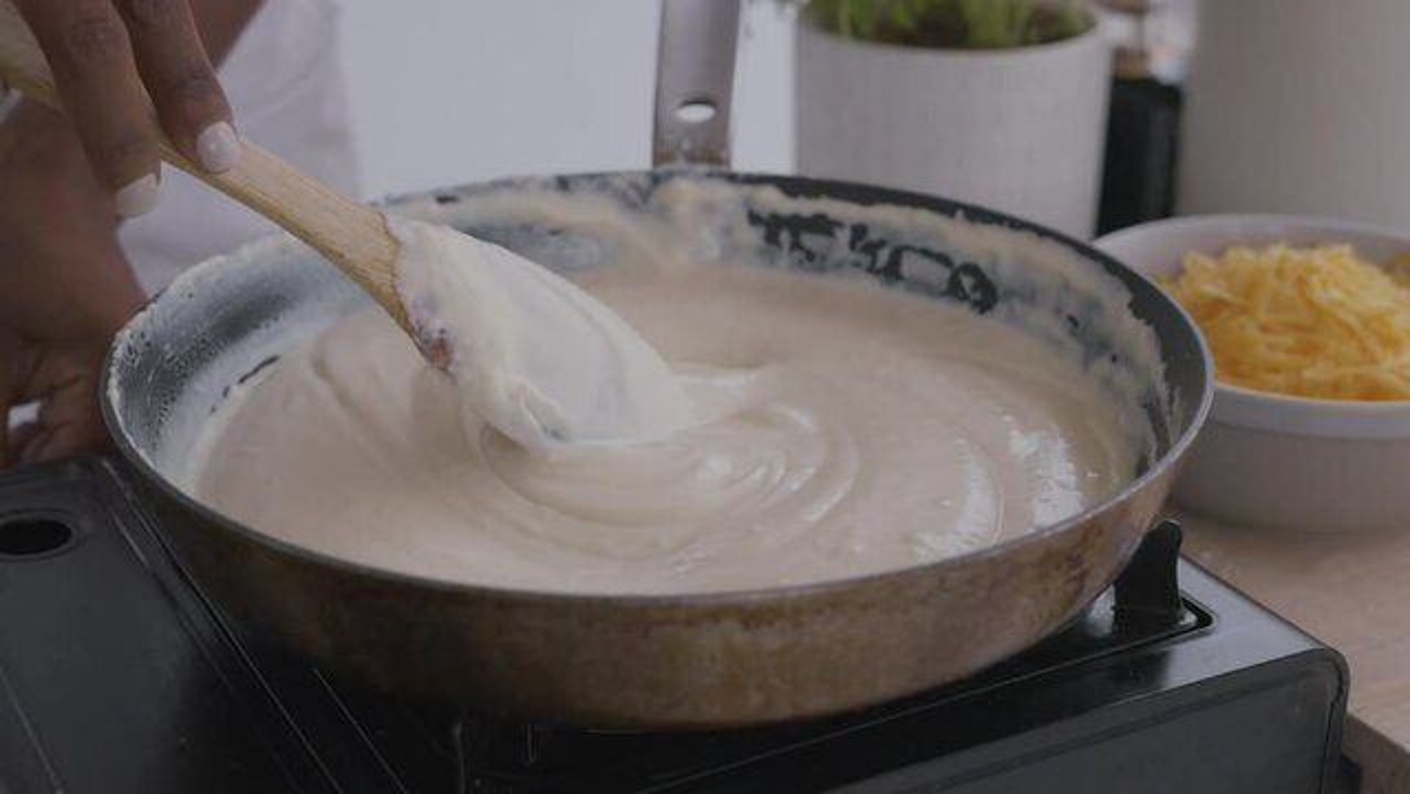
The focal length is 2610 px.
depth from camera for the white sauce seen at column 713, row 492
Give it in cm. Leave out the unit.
69.5

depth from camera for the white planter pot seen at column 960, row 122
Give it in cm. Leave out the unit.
96.6

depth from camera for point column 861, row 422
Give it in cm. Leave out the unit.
74.9

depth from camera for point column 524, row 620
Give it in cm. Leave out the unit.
57.5

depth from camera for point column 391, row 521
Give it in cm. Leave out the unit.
69.0

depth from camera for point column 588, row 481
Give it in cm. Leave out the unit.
69.7

